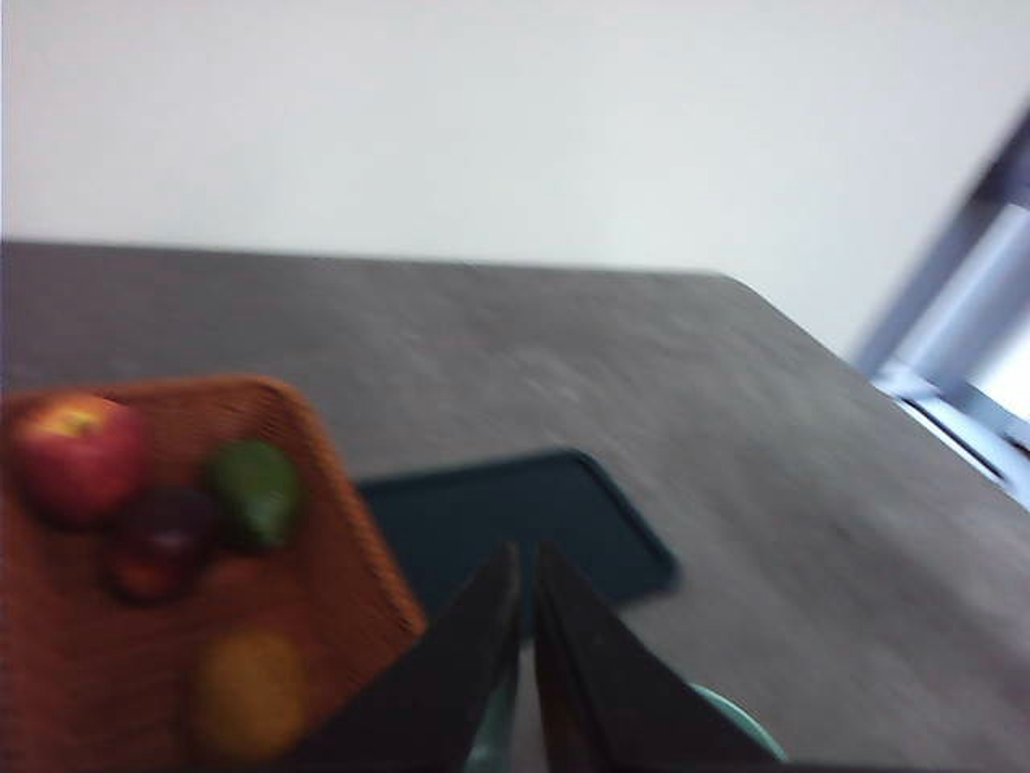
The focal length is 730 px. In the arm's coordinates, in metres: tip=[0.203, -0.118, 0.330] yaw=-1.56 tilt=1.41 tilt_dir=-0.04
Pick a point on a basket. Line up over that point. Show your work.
Basket: pixel (94, 667)
Where the gripper would land: below the image
Gap right in the image: about -0.149 m
Gap up in the image: about 0.165 m
Image right, in the arm's axes = (cos(yaw), sin(yaw)) = (cos(-1.56), sin(-1.56)) = (0.011, -1.000)
Image up, in the arm's axes = (-sin(yaw), cos(yaw)) = (1.000, 0.011)
Move = gap right * image right + gap up * image up = -0.149 * (0.011, -1.000) + 0.165 * (1.000, 0.011) = (0.163, 0.151) m
New position = tip + move = (0.203, -0.118) + (0.163, 0.151) = (0.366, 0.033) m
Length of the move = sqrt(0.163^2 + 0.151^2) = 0.222 m
Lined up to begin with (within 0.02 m)? 0.222 >= 0.02, so no
